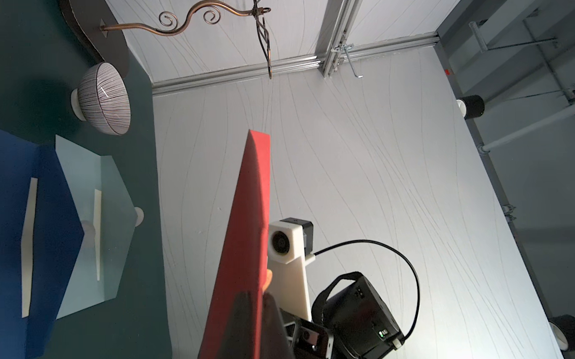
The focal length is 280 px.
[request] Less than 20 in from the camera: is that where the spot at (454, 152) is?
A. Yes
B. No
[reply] B
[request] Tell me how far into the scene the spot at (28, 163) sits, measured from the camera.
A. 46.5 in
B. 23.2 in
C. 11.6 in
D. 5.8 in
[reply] C
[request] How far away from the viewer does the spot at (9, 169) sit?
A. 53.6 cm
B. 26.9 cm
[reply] B
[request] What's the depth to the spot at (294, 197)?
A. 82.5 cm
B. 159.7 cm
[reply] A
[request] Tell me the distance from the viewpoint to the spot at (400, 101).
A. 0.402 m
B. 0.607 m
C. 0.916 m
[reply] C
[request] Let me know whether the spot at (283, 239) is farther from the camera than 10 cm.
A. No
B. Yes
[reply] B
